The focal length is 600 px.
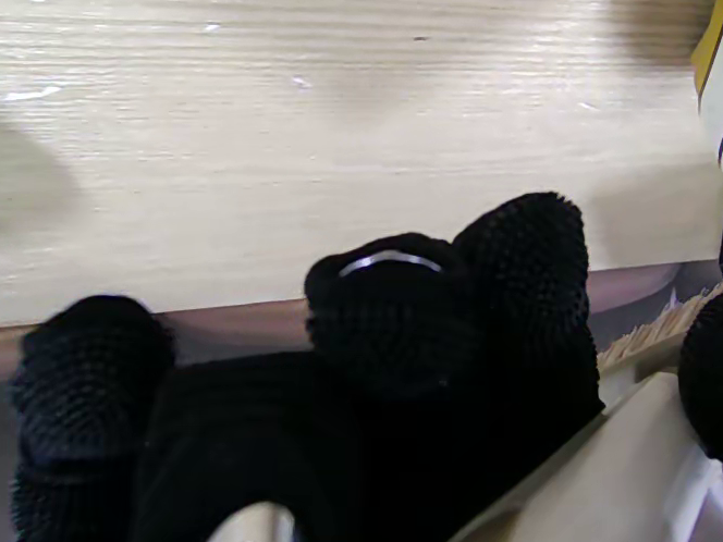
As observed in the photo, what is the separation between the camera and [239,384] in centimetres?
6.3

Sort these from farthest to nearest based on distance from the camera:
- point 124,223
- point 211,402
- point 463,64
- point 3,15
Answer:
point 124,223, point 463,64, point 3,15, point 211,402

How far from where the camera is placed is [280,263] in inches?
13.86

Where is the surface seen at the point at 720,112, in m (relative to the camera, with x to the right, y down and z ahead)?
(0.111, -0.049, 0.176)

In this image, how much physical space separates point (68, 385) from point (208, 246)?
0.247 meters

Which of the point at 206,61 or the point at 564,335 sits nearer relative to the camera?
the point at 564,335

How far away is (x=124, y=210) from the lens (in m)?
0.268

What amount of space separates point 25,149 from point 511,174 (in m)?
0.204

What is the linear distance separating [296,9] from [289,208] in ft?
0.408

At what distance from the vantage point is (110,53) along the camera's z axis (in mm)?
179

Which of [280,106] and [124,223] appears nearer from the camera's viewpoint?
[280,106]

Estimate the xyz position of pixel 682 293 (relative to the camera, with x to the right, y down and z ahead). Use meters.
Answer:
(0.269, 0.019, 0.483)

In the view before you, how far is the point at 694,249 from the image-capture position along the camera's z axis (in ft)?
1.419

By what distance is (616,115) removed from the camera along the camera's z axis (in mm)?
247

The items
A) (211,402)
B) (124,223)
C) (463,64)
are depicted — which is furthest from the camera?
(124,223)

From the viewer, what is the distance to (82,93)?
193 mm

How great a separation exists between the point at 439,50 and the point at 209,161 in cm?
10.2

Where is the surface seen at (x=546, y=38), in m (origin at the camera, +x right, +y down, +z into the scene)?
(0.062, -0.078, 0.196)

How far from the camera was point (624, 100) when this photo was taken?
0.237 metres

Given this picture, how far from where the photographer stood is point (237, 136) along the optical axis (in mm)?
227

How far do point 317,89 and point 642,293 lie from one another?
0.372 m

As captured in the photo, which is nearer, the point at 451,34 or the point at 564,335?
the point at 564,335

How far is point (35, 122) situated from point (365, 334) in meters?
0.185
